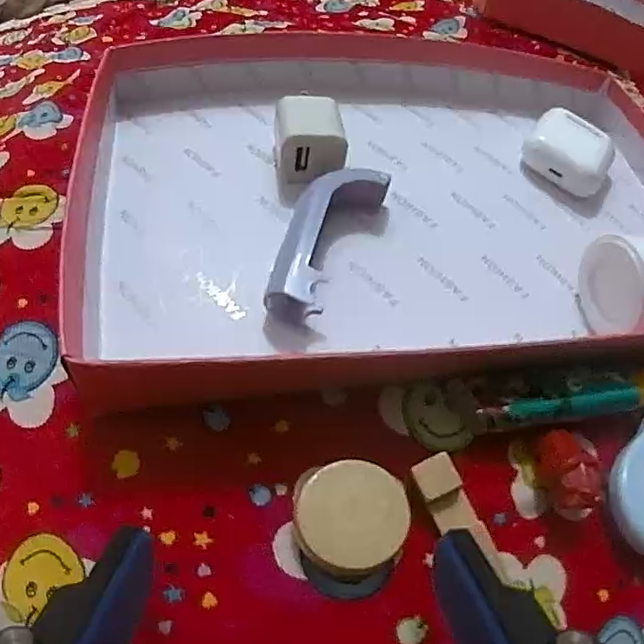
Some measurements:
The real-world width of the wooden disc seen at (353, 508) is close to 3.1 centimeters.
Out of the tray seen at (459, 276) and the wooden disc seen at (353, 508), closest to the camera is the wooden disc.
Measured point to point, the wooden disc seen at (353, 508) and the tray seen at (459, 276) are 9.8 centimeters apart.
